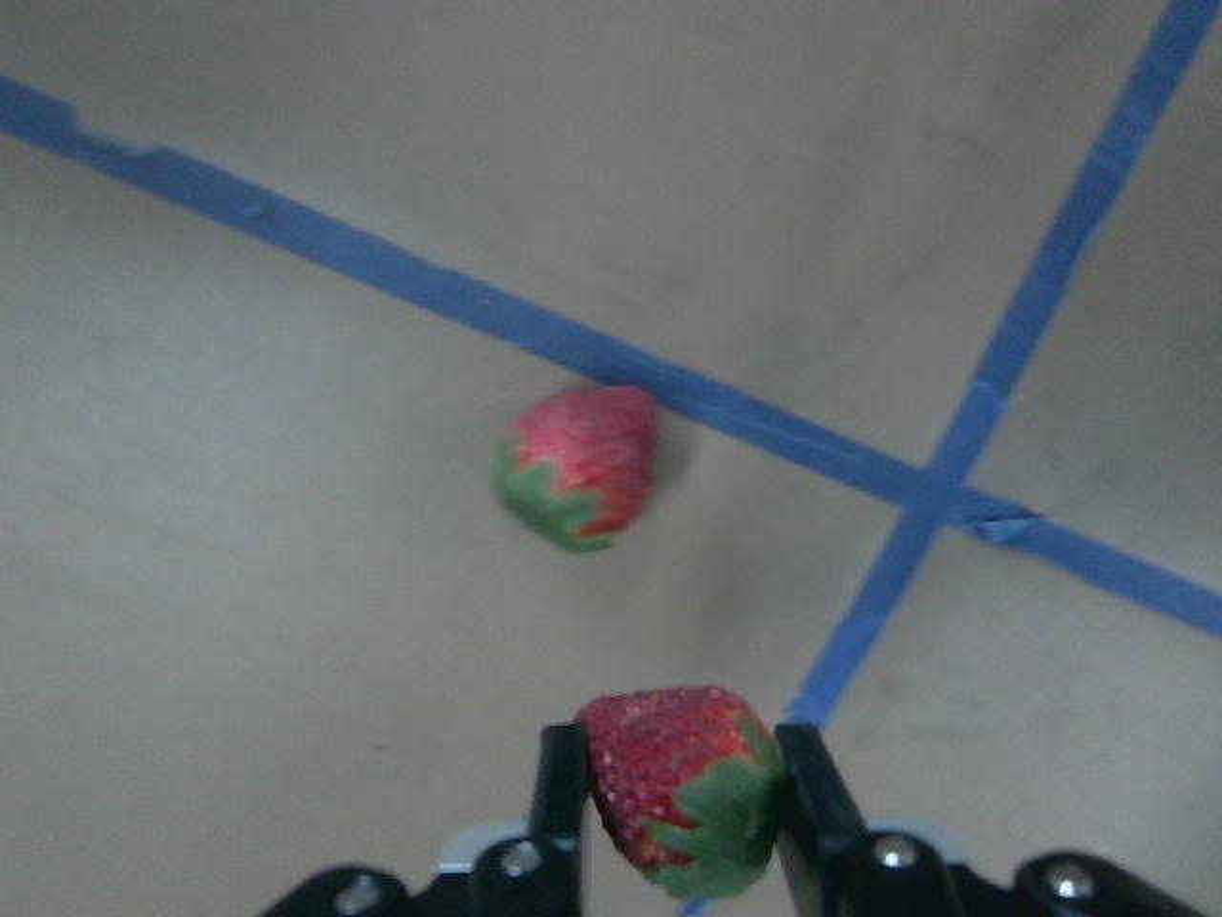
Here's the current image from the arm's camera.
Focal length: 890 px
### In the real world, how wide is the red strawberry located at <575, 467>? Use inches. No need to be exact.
1

